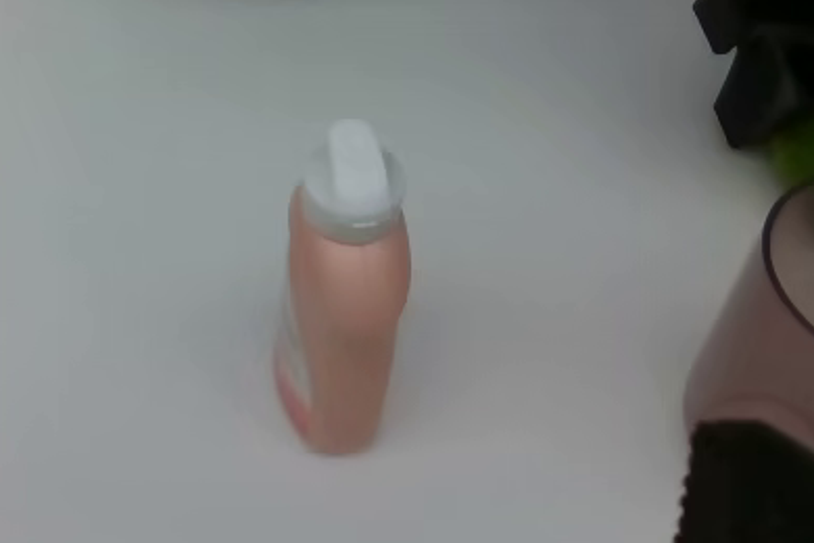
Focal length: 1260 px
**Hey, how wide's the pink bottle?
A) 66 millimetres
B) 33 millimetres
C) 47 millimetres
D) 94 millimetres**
B)

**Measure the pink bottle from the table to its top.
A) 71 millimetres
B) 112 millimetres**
B)

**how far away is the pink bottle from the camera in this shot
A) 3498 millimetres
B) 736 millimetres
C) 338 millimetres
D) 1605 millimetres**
C)

